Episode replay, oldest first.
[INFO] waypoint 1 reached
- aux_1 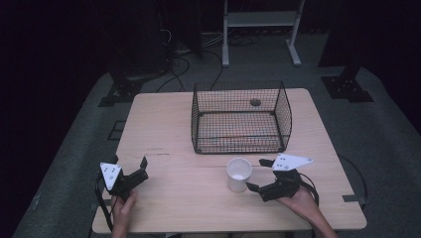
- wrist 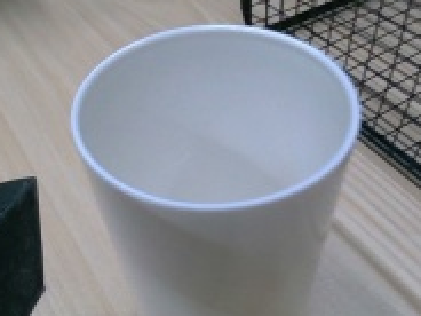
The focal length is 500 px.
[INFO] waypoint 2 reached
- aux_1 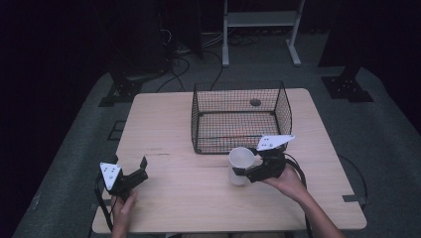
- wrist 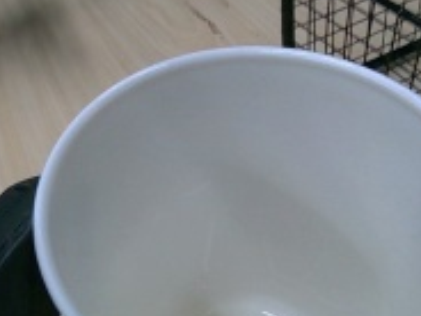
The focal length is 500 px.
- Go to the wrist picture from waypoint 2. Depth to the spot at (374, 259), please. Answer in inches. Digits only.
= 3.8
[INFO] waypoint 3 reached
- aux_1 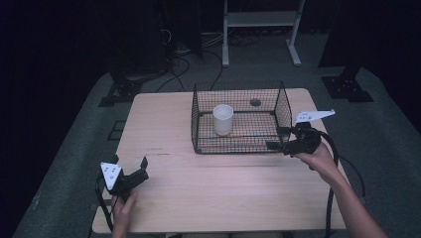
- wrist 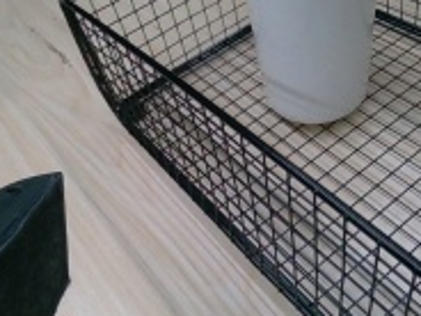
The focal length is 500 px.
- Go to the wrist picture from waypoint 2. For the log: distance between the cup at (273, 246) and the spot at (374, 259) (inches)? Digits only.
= 1.1
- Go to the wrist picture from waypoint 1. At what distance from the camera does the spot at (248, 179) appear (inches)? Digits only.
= 7.2
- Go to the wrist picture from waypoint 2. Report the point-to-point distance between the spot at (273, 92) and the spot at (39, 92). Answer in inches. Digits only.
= 11.3
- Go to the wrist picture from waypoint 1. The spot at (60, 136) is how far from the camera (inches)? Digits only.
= 10.7
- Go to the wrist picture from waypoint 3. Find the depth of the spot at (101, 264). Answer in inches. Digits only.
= 11.1
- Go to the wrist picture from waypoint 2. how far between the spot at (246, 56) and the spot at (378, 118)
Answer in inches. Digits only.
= 1.0
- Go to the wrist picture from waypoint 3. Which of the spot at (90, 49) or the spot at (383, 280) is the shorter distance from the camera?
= spot at (383, 280)
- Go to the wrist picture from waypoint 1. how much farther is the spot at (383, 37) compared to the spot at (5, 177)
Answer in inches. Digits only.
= 2.8
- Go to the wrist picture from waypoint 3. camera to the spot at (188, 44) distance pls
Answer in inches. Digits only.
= 16.4
